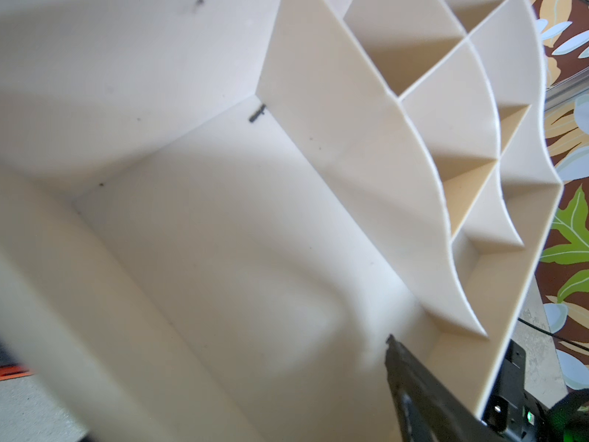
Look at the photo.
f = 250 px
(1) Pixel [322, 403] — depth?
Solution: approx. 3.7 in
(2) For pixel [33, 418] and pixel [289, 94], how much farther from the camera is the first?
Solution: approx. 5.2 in
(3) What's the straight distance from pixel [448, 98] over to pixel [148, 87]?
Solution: approx. 4.5 in
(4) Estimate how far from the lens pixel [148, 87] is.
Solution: approx. 2.6 in
